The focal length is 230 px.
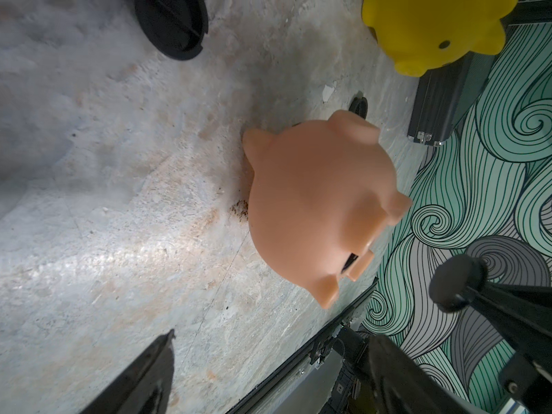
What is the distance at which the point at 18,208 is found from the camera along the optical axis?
98 mm

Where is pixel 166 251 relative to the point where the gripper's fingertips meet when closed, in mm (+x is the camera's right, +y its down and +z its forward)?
(-74, -23, 64)

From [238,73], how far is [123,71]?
2.71 inches

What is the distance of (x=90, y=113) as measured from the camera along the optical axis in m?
0.11

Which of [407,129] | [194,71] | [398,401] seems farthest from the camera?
[407,129]

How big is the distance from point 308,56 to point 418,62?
0.11 m

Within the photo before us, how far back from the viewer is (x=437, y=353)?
27.96 inches

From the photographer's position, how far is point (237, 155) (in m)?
0.18

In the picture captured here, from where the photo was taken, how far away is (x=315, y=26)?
0.19m

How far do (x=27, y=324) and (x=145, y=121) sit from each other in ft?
0.38

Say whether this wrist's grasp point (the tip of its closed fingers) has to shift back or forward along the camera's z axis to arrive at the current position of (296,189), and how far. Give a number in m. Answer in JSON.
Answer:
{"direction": "forward", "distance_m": 0.047}

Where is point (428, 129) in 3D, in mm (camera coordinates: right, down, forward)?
(280, -133, 435)

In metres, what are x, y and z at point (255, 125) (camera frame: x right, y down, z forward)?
(-0.016, -0.059, 0.179)

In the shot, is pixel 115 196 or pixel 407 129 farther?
pixel 407 129

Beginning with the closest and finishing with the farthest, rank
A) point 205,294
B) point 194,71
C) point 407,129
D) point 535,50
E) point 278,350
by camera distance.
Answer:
point 194,71 → point 205,294 → point 278,350 → point 407,129 → point 535,50

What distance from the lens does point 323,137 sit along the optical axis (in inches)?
5.64

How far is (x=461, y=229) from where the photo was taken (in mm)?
660

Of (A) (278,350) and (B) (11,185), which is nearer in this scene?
(B) (11,185)

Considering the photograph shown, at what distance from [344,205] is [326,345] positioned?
0.49m

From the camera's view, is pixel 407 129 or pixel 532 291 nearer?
pixel 532 291

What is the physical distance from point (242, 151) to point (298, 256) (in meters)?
0.09

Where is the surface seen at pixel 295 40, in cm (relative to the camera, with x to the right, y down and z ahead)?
(1.5, -11.9, 18.0)

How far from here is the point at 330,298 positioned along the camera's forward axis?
155 millimetres

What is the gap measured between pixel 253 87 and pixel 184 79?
0.169 feet

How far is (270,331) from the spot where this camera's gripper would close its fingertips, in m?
0.26

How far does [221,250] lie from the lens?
19.7cm

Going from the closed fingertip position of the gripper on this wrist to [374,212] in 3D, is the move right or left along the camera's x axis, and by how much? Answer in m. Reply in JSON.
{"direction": "right", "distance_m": 0.056}
